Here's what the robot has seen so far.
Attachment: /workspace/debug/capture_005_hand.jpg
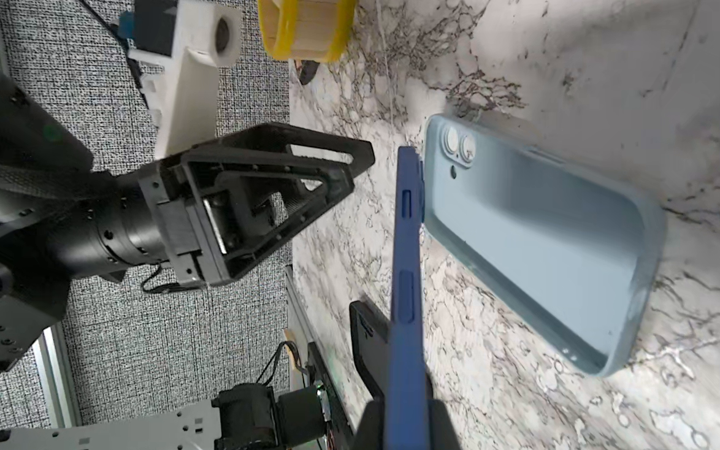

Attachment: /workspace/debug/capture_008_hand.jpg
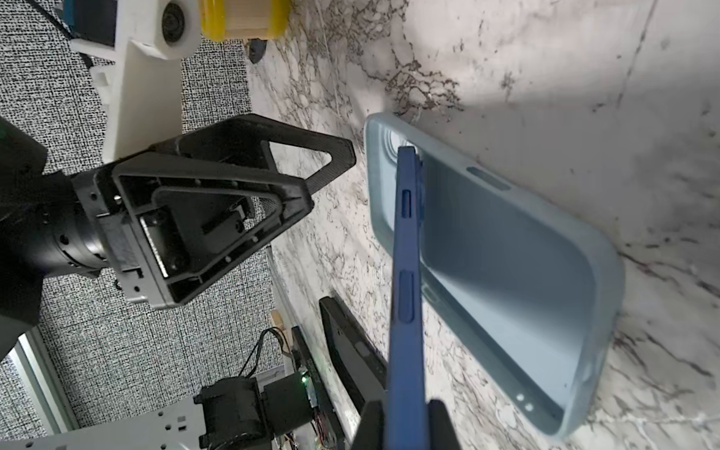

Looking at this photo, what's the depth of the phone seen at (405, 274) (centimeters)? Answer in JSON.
{"value_cm": 10.8}
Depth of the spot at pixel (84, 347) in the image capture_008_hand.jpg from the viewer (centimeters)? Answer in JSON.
{"value_cm": 79.0}
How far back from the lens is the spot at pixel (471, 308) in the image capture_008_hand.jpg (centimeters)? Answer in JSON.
{"value_cm": 17.8}
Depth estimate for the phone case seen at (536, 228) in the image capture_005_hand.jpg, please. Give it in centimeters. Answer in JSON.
{"value_cm": 18.7}
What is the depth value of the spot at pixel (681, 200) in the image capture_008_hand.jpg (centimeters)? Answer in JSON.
{"value_cm": 8.7}
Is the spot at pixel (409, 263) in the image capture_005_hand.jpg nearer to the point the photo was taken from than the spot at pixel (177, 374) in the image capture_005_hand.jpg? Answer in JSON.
{"value": true}
